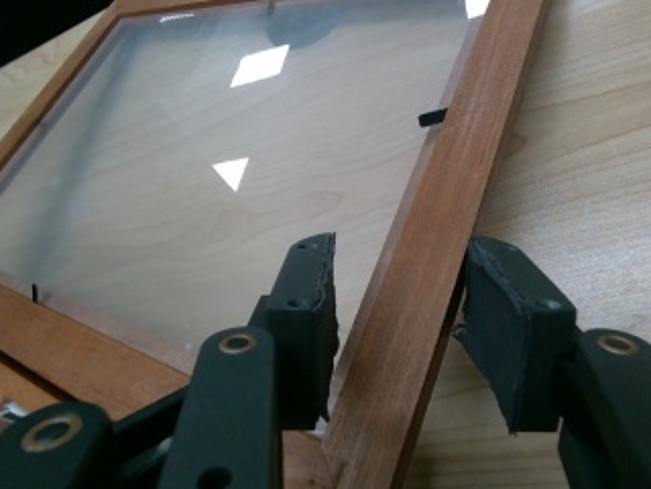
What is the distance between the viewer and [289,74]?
0.20 metres

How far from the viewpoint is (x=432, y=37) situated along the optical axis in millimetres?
171

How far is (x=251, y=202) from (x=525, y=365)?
0.14 m

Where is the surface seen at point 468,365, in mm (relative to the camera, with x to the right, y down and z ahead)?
(43, 36, 128)

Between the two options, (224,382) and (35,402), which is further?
(35,402)

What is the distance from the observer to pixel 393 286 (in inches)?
3.40

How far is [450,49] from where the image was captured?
0.541 ft

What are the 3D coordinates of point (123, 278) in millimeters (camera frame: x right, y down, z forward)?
(-94, 16, 216)

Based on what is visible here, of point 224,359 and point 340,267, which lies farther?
point 340,267

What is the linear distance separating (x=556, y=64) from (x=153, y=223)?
0.18 m

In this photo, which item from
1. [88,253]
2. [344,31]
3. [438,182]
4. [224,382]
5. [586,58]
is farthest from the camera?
[88,253]

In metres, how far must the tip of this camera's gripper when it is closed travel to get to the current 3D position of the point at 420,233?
0.02

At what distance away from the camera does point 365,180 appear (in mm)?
166

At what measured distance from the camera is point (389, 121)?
169 mm

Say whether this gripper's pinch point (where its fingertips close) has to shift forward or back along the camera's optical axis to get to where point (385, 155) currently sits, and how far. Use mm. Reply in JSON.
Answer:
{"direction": "forward", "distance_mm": 54}

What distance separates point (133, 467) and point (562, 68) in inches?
6.25

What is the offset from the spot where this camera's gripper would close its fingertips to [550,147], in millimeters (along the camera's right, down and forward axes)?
(53, -37, 24)

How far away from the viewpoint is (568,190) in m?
0.13

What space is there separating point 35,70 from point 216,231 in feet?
0.83

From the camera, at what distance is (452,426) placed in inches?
4.93

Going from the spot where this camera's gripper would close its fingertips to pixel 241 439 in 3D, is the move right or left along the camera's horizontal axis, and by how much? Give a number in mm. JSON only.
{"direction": "left", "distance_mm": 29}

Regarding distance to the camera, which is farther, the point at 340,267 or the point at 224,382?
the point at 340,267

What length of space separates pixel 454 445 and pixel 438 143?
0.09 meters

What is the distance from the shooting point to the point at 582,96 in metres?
0.13

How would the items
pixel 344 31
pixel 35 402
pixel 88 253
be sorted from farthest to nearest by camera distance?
pixel 88 253
pixel 344 31
pixel 35 402

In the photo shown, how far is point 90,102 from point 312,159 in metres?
0.18

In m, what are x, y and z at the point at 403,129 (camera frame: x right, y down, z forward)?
(0.030, -0.043, 0.164)
